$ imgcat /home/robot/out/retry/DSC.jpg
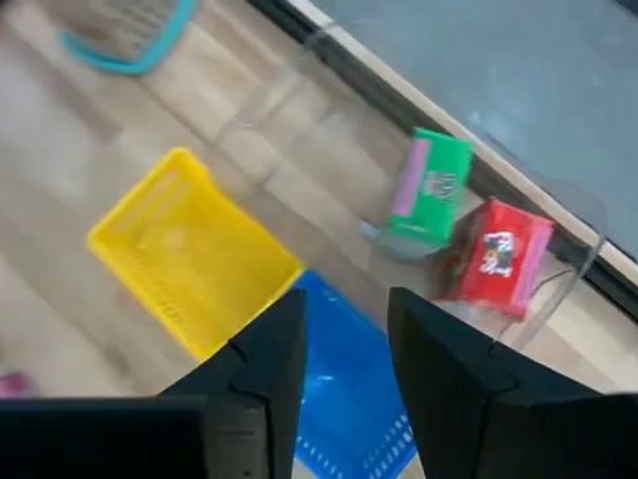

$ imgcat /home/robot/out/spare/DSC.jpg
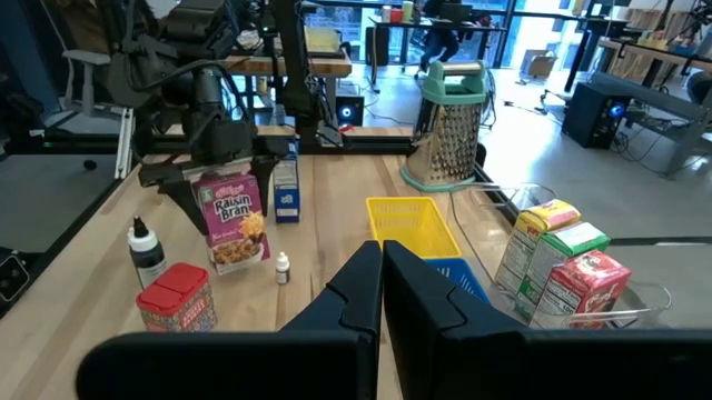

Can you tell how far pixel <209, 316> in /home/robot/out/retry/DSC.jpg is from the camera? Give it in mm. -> 394
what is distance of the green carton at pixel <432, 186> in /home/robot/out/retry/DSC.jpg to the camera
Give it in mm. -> 278
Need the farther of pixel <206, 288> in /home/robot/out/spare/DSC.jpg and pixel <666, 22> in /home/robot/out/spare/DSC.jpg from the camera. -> pixel <666, 22> in /home/robot/out/spare/DSC.jpg
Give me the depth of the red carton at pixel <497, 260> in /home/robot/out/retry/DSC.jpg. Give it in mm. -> 271
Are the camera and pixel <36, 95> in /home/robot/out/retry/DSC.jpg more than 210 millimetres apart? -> yes
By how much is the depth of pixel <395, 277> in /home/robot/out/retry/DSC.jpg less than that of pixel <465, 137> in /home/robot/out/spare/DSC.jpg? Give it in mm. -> 322
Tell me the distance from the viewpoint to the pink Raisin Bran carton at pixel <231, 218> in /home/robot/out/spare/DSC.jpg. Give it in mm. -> 454
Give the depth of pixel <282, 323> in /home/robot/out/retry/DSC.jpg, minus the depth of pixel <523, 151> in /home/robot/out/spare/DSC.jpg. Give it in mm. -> -2930
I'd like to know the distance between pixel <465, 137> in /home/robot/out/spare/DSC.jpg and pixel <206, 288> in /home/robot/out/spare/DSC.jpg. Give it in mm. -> 550
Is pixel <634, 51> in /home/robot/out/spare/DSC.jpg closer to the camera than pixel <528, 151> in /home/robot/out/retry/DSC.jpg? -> no
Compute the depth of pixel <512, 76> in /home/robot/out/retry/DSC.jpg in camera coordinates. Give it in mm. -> 1248
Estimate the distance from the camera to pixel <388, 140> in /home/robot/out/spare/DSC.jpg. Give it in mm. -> 908
